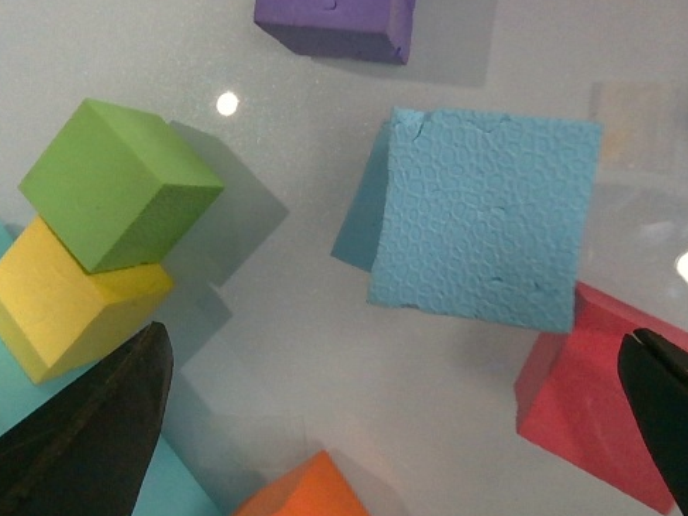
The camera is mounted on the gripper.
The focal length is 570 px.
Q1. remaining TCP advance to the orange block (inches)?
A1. I'd say 3.0 inches.

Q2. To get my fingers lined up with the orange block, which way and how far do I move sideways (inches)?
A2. Estimate: 0.9 inches to the left.

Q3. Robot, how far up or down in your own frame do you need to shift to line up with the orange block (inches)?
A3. Approximately 6.6 inches down.

